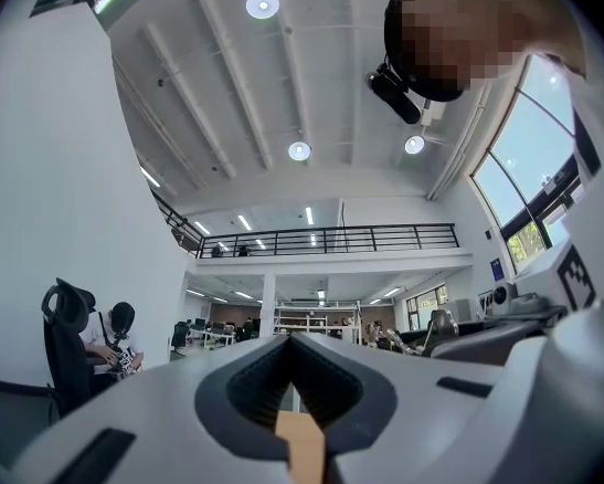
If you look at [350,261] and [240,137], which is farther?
[240,137]

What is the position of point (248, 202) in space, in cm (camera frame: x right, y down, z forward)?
(-197.2, -148.9, 598.7)

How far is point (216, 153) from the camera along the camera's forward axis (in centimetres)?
518.5

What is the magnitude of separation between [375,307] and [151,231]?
9.343m

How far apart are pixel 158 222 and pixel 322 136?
533.0 cm

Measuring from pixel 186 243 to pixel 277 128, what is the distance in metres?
4.988

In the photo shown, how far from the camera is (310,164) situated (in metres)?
6.119

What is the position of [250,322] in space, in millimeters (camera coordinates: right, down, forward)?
(-2583, 4035, 7589)

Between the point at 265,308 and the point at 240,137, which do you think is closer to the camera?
the point at 265,308

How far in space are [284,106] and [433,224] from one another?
5.947 meters

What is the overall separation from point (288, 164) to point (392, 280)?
564.2cm

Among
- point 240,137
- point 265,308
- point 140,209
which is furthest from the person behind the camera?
point 240,137

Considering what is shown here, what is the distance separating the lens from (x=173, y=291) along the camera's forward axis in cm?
222.7

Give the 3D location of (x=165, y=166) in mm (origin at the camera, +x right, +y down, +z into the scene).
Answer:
(-5487, -3170, 5234)

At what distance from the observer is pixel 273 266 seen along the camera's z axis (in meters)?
4.286

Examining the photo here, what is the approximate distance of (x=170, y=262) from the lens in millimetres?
2231

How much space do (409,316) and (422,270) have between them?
5243mm

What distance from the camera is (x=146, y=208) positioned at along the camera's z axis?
1.782 metres

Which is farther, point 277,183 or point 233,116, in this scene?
point 277,183

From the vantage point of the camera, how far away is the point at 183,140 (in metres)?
4.608

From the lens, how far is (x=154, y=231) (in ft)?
6.314

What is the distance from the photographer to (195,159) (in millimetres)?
5353

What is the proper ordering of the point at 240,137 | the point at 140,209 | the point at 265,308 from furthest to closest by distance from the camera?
the point at 240,137
the point at 265,308
the point at 140,209
